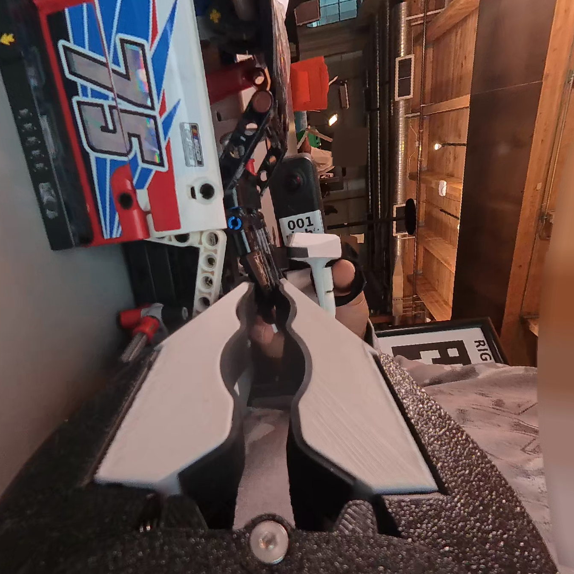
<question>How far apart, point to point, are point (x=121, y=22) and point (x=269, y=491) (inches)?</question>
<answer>9.5 inches</answer>
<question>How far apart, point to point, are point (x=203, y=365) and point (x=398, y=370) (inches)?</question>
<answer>2.0 inches</answer>
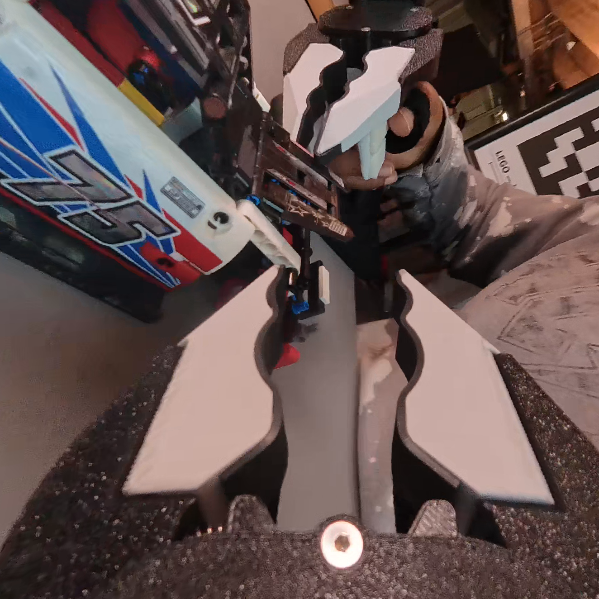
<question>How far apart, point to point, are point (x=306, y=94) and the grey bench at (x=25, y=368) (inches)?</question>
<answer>6.6 inches</answer>
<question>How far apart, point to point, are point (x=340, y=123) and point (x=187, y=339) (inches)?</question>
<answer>5.2 inches</answer>
